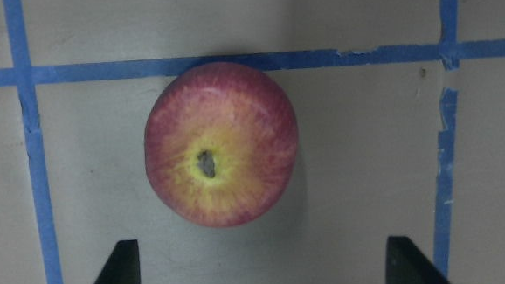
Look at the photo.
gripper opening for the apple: 2.7 inches
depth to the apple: 6.9 inches
